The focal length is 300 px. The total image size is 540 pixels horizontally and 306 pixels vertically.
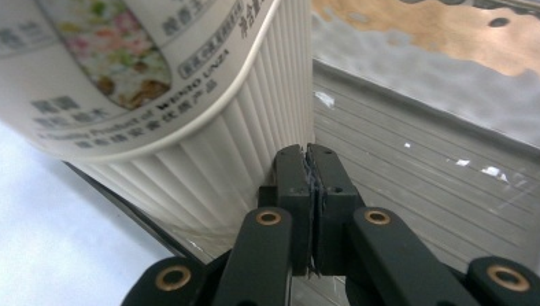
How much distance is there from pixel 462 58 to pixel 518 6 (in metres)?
0.03

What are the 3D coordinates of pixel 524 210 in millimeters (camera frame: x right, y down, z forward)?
(130, 29, 147)

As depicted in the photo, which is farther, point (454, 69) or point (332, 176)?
point (454, 69)

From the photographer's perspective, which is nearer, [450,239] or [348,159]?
[450,239]

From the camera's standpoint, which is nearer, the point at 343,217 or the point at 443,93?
the point at 343,217

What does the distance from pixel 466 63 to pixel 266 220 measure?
0.14 m

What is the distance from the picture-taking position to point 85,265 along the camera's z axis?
167 millimetres

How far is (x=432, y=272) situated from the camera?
0.05m

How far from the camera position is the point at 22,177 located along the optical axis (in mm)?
203

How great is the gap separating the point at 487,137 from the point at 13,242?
11.26 inches

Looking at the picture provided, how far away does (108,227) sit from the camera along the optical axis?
0.18 m

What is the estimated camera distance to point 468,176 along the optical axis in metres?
0.16

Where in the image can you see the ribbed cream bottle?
(193, 146)

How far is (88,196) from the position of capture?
0.619 ft

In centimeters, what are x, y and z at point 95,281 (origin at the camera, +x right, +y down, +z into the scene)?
(-9.4, 6.9, 16.2)

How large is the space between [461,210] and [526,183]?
0.04m

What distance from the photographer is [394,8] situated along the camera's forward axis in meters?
0.15

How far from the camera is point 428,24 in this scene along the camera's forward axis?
0.14 m
